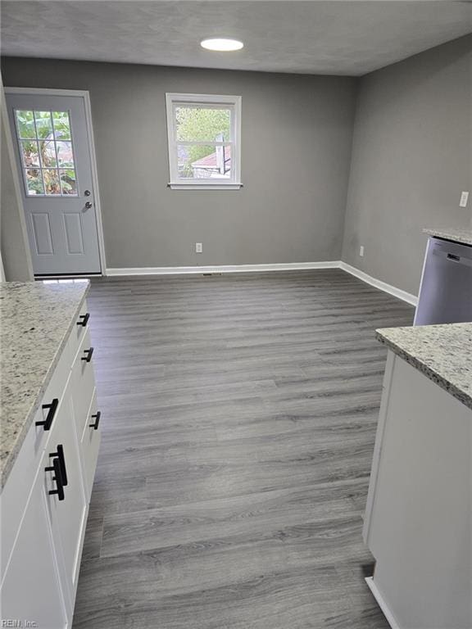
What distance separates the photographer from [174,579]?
4.63 ft

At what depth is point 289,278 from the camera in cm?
513

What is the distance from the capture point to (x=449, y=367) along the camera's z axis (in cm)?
99

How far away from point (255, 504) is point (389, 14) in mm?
3303

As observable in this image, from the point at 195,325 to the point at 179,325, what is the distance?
15 cm

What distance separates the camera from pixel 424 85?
3.85 meters

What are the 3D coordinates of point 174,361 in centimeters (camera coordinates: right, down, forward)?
(-45, 35, 296)

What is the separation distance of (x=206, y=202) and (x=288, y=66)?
1.75 m

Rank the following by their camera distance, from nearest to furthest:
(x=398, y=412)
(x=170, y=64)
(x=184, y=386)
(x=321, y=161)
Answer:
(x=398, y=412)
(x=184, y=386)
(x=170, y=64)
(x=321, y=161)

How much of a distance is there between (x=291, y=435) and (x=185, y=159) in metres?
3.91

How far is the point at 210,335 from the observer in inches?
134

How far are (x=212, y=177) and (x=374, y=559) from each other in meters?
4.58

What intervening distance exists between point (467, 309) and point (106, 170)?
405cm

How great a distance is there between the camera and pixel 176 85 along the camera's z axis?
4570 mm

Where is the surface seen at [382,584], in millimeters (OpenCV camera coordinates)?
(481, 887, 1319)

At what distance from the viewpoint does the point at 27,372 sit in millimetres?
999

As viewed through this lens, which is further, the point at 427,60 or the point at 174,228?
the point at 174,228

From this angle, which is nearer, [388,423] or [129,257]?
[388,423]

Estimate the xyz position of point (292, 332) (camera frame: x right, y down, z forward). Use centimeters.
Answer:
(49, 16, 348)

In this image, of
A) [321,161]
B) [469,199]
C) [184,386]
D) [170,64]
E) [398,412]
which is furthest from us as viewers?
[321,161]

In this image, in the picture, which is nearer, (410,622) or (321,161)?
(410,622)

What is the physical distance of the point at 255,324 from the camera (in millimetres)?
3654

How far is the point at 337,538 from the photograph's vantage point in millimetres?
1573
